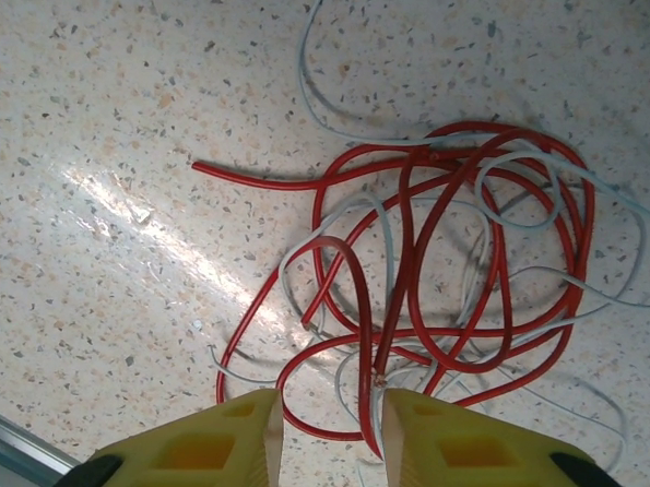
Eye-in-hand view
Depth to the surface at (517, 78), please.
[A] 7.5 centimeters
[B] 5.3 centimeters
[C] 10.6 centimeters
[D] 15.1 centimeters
D
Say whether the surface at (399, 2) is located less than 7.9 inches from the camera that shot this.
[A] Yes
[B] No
A
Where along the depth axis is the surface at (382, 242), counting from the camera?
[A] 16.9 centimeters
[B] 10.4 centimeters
A
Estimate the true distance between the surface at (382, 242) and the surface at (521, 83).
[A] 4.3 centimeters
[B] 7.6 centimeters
B
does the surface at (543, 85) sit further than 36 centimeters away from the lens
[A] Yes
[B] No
B
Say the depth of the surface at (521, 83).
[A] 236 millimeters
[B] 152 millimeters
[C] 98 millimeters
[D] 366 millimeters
B
